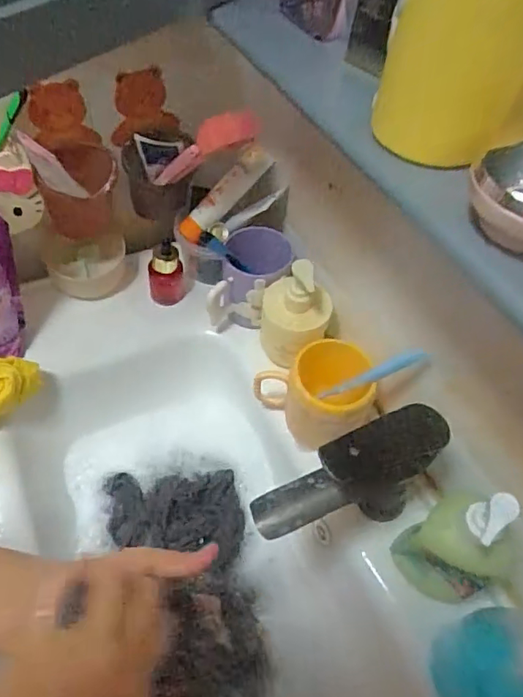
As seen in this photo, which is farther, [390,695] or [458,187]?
[390,695]

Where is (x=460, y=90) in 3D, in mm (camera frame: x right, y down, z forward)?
(129, -168, 343)

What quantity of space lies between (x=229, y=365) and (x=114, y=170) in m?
0.289

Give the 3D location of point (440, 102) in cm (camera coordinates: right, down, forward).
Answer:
(11.9, -16.5, 35.3)

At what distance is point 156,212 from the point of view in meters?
0.725

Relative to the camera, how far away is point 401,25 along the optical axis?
30.4 centimetres

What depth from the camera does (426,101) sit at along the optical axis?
13.93 inches

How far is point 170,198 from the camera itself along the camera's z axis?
27.99 inches

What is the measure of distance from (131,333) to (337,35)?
0.438m

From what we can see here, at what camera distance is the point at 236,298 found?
65.2 cm

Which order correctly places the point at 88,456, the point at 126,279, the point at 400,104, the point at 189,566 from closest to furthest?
the point at 400,104
the point at 189,566
the point at 88,456
the point at 126,279

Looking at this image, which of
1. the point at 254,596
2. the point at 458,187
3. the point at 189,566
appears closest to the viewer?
the point at 458,187

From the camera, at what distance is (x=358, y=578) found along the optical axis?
1.841ft

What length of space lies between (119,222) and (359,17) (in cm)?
41.6

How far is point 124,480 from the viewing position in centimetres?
65.3

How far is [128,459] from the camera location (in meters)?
0.669

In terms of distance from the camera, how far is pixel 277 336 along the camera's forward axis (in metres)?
0.613

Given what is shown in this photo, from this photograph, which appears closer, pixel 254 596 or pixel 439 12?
pixel 439 12

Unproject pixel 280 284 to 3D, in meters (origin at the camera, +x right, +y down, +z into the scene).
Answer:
(0.022, -0.078, 0.628)

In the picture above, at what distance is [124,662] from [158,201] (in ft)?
1.838

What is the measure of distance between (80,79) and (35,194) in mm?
153

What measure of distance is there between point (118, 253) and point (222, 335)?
0.198 m

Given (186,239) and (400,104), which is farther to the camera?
(186,239)
